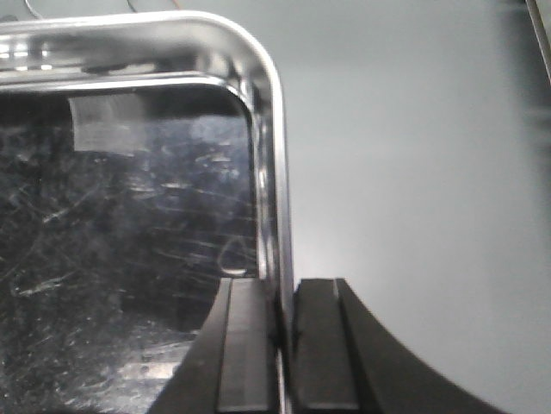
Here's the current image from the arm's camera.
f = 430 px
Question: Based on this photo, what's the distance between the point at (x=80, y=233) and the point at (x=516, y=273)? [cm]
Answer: around 128.0 cm

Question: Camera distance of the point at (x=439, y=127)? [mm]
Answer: around 1262 mm

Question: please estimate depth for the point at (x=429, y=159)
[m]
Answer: around 1.232 m

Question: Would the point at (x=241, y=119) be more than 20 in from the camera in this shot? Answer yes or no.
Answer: no

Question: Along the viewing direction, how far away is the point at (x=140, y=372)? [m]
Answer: around 0.153 m

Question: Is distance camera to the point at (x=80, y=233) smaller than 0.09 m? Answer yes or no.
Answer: no

